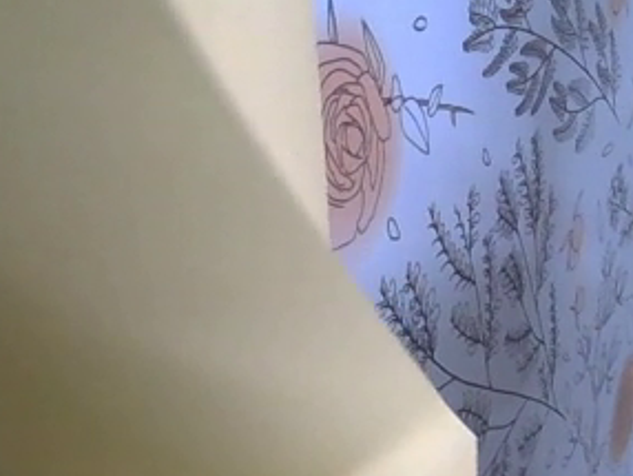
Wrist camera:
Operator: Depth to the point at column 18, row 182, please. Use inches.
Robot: Approximately 2.6in
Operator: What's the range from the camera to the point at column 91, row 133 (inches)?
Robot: Approximately 2.7in
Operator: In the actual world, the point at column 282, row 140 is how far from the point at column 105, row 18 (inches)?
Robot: Approximately 1.2in
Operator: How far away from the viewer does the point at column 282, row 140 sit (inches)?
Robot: Approximately 3.8in
